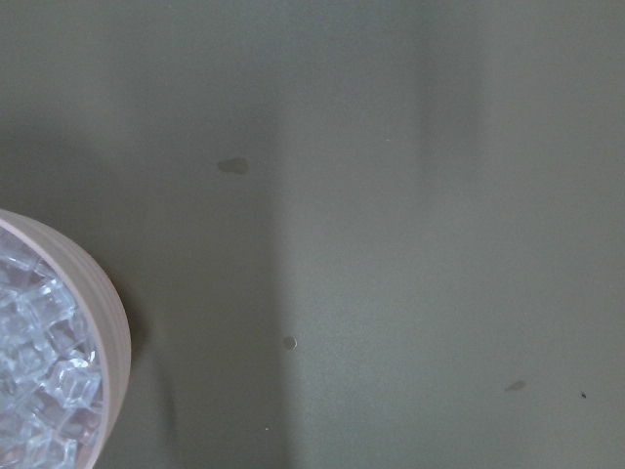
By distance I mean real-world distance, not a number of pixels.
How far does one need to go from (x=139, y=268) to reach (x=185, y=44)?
0.539 feet

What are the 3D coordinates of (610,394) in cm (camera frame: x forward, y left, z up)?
(32.9, -21.8, -11.8)

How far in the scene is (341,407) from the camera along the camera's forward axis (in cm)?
34.1

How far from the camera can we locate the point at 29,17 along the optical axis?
319 mm

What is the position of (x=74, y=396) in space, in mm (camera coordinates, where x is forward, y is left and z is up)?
(289, 153, -105)

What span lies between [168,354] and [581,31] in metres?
0.370

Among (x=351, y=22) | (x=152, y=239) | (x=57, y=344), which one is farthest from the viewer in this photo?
(x=152, y=239)

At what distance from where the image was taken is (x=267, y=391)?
0.342 metres

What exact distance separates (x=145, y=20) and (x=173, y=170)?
10.6 cm

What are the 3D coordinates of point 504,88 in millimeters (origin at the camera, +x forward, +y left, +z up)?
(307, -130, 99)

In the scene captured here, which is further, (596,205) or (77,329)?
(596,205)

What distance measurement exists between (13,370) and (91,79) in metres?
0.202

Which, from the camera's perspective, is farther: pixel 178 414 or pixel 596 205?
pixel 178 414

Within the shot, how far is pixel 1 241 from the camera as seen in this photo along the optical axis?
27.6cm

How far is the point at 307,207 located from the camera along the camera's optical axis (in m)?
0.324

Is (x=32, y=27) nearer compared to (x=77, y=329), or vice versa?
(x=77, y=329)

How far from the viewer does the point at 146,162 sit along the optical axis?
327mm

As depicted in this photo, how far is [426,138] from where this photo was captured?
1.031 feet

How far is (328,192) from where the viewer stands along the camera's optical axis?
0.322m

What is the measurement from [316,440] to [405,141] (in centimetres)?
23.3

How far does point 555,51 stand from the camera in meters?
0.303

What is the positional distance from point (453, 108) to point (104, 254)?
10.76 inches

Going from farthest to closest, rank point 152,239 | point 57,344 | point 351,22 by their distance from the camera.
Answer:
point 152,239 > point 351,22 > point 57,344
